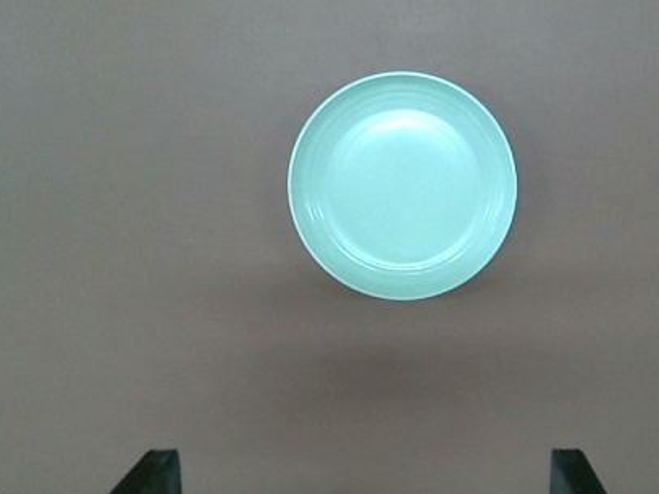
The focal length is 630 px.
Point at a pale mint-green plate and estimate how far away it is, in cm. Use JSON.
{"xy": [399, 175], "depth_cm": 55.4}
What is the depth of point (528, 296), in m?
0.578
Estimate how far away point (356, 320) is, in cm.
58.3
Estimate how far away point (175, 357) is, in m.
0.590
